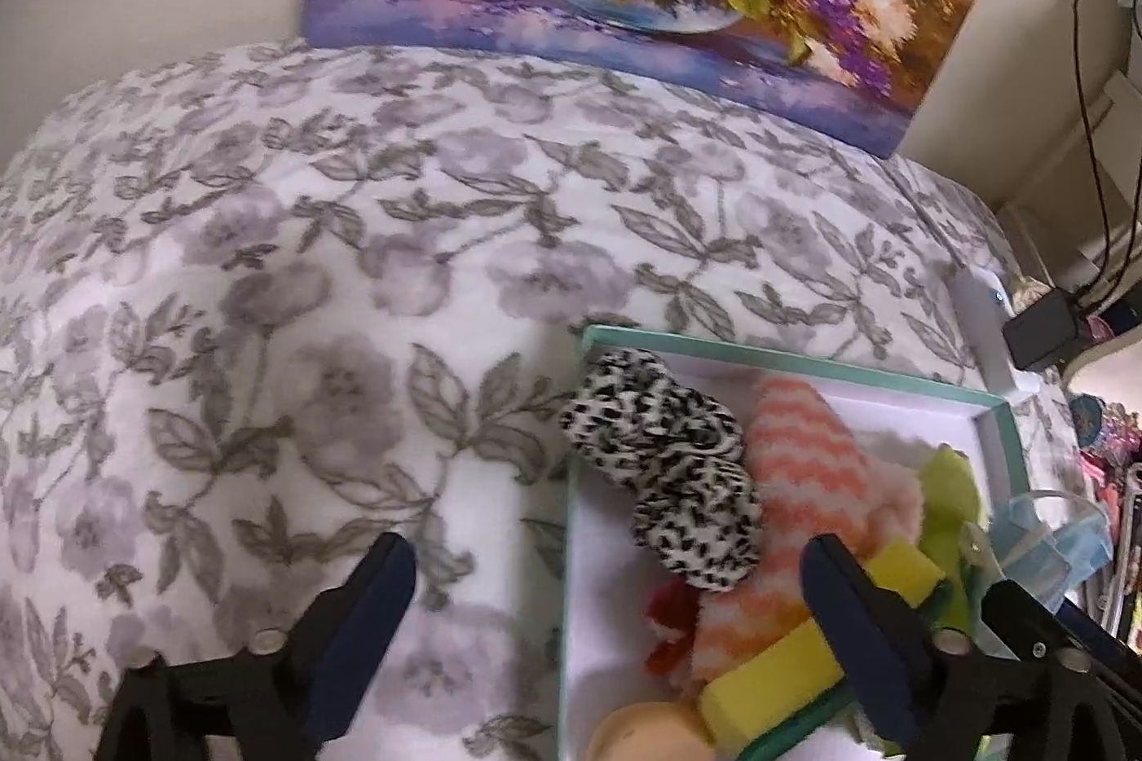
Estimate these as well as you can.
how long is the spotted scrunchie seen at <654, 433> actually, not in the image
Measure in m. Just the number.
0.098
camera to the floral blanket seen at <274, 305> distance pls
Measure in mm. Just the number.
223
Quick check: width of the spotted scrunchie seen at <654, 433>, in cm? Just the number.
4.6
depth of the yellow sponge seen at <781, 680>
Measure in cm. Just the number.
13.1
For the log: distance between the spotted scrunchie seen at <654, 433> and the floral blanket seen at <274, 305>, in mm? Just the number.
209
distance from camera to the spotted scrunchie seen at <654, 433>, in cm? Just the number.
18.8
